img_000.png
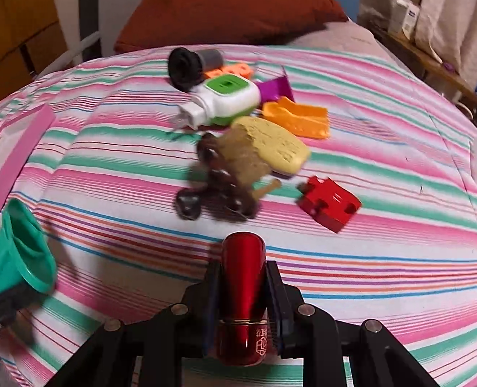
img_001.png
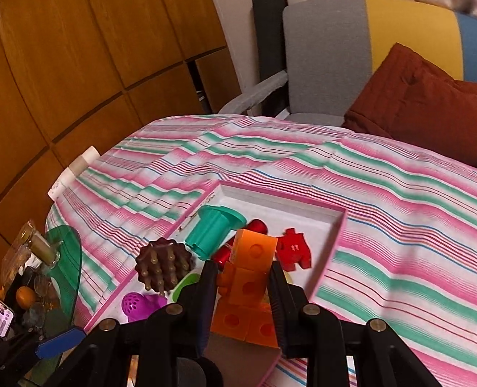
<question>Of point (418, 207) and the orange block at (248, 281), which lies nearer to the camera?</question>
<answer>the orange block at (248, 281)</answer>
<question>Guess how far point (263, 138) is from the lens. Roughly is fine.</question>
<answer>43 cm</answer>
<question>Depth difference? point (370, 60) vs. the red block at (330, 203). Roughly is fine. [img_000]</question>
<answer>21 cm</answer>
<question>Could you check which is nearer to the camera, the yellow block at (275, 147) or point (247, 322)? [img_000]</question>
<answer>point (247, 322)</answer>
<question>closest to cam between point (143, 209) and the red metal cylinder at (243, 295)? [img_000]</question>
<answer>the red metal cylinder at (243, 295)</answer>
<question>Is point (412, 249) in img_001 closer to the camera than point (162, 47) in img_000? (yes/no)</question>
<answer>yes</answer>
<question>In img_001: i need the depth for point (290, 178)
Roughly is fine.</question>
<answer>31 cm</answer>
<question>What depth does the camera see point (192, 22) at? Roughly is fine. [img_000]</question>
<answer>38 cm</answer>
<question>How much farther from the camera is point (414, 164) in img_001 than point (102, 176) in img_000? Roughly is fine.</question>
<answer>10 cm</answer>
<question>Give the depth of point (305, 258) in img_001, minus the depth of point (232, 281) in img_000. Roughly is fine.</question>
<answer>10 cm</answer>
